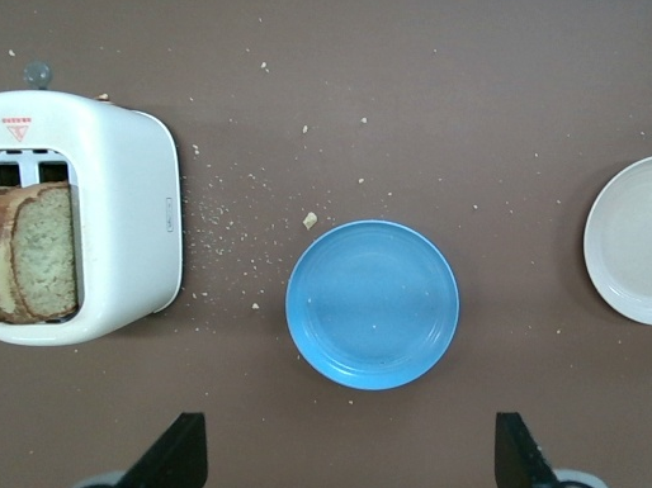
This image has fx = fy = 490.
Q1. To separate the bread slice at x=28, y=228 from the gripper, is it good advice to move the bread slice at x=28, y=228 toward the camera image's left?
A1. yes

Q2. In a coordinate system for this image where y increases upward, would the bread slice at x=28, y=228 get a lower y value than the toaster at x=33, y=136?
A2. yes

